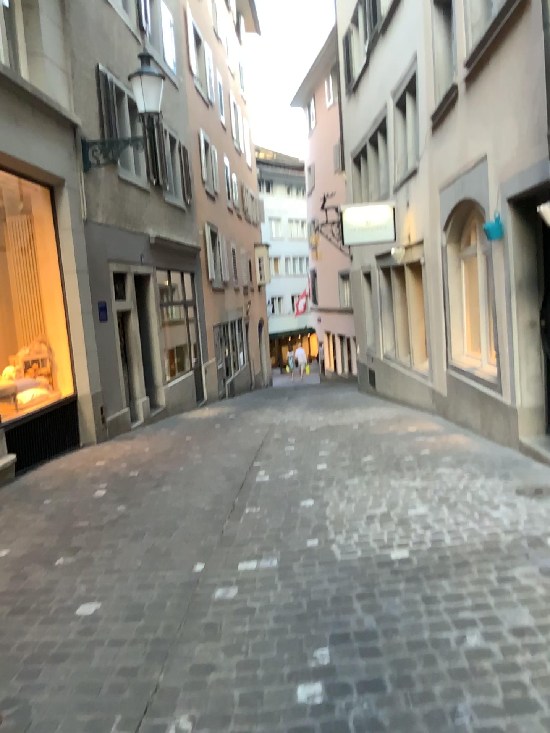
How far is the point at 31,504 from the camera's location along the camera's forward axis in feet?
16.4

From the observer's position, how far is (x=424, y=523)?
12.4 feet

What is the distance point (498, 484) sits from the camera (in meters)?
4.45

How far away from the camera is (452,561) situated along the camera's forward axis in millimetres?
3180

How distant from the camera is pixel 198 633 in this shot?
8.85 ft

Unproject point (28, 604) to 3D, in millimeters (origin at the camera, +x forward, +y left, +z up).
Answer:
(3064, 1242, -1246)

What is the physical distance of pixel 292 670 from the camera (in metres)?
2.34

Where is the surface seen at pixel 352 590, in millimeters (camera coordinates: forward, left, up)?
(2971, -386, -1138)

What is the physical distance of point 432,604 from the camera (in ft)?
9.00

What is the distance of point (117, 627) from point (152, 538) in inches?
48.6

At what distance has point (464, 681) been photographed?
216cm

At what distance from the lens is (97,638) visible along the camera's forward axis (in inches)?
106

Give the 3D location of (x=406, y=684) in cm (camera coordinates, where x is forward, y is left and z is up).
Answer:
(217, -48, -117)

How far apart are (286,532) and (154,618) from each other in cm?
126

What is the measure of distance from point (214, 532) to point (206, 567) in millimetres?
602
